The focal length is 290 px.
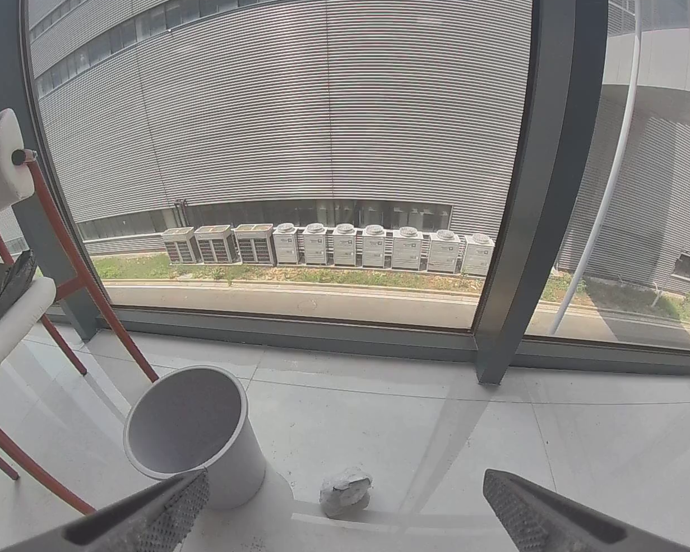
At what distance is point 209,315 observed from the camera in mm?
936

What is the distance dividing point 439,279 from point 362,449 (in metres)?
0.471

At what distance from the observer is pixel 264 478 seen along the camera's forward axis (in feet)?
1.661

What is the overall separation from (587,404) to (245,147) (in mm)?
1142

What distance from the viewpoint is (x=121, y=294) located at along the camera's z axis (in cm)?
98.0

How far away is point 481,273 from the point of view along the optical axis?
2.455 ft

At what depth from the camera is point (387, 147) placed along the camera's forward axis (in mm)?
627

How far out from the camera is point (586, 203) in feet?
2.002

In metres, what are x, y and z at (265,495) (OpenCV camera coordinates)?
(-0.169, 0.441, 0.477)

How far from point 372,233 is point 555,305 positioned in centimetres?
59.3

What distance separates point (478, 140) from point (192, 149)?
0.676 m

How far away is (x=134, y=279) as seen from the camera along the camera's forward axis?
92.7 cm

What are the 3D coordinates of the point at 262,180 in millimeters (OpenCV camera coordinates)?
(-201, -240, 706)

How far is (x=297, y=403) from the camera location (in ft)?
2.247

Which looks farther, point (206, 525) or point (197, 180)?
point (197, 180)

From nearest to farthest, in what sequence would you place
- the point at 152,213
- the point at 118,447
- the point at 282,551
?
the point at 282,551 → the point at 118,447 → the point at 152,213

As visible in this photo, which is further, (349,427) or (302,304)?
(302,304)

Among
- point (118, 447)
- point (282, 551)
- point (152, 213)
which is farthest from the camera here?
point (152, 213)

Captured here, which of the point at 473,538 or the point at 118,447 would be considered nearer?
the point at 473,538

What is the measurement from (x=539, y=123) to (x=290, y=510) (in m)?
0.870

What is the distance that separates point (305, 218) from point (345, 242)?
0.115 m

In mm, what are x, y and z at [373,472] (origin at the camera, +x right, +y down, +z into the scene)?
(61, 417, 530)

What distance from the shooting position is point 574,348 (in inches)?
29.11
